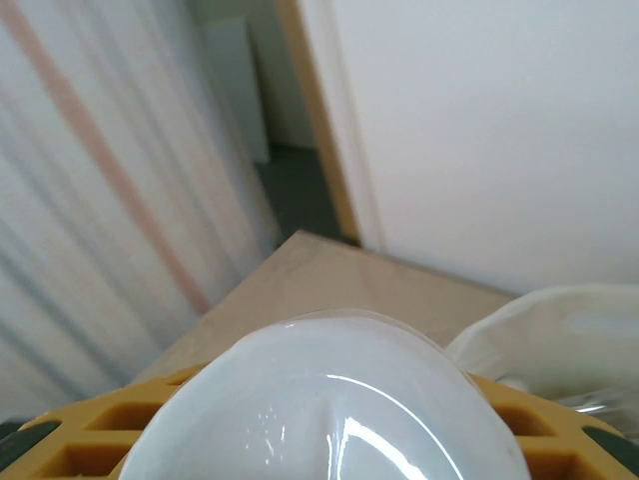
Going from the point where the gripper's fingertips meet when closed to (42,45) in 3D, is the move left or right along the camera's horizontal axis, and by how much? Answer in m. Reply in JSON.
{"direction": "left", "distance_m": 0.427}

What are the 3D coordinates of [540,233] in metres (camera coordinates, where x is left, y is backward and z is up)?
(-0.344, -0.601, 0.006)

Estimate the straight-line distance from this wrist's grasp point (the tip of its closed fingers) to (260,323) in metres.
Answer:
0.744

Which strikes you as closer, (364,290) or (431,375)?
(431,375)

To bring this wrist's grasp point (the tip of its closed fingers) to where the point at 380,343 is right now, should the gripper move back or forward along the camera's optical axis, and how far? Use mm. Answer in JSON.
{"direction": "back", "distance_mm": 27}

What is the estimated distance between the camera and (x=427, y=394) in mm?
62

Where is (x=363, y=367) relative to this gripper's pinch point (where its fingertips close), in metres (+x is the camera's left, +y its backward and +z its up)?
(-0.007, 0.030, 0.013)

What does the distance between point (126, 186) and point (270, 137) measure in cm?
289.2

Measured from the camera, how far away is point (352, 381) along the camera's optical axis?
0.062 m

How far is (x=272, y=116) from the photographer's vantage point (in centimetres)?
336.5

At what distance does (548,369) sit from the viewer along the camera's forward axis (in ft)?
1.205

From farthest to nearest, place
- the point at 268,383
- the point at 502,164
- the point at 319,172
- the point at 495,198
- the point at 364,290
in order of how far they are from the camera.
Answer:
the point at 319,172
the point at 364,290
the point at 495,198
the point at 502,164
the point at 268,383

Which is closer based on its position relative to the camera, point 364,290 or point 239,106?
point 364,290

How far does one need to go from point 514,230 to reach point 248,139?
3197mm

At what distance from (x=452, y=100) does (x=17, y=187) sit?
2.267 ft

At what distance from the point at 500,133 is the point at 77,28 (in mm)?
678

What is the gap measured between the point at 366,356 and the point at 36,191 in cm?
75.8

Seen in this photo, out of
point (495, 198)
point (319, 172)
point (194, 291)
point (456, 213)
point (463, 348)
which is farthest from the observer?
point (319, 172)

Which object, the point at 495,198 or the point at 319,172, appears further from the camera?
the point at 319,172

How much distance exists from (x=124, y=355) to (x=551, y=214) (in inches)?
33.37

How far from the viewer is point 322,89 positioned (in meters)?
0.718

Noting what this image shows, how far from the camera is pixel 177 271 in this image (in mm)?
880

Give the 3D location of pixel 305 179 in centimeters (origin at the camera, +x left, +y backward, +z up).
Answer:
(9.1, -295.6, 43.4)

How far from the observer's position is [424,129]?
0.626 meters

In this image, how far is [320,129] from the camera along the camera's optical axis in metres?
0.783

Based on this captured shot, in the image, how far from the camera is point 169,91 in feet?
2.503

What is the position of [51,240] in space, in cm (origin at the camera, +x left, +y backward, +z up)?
(46.5, -68.2, -0.5)
